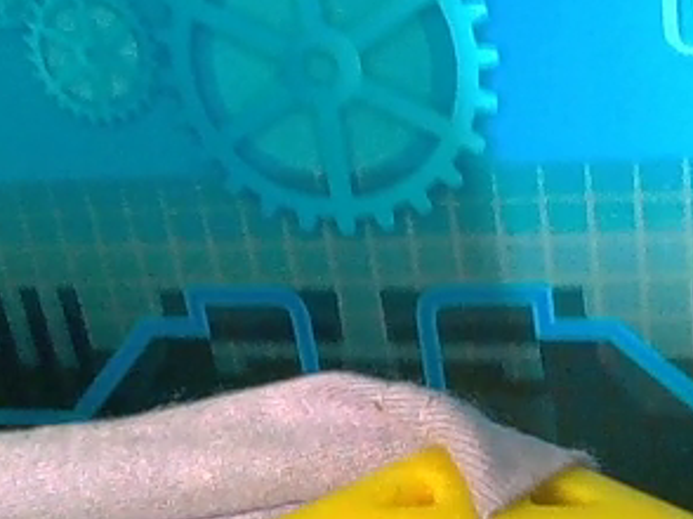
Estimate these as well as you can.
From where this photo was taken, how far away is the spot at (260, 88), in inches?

29.9 in

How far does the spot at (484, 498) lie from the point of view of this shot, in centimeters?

8.0 cm

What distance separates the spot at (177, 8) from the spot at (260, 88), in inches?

3.6 in

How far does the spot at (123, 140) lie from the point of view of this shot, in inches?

32.5 in

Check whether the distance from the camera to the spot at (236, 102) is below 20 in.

No

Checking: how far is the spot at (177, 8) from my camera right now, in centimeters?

75.2 cm

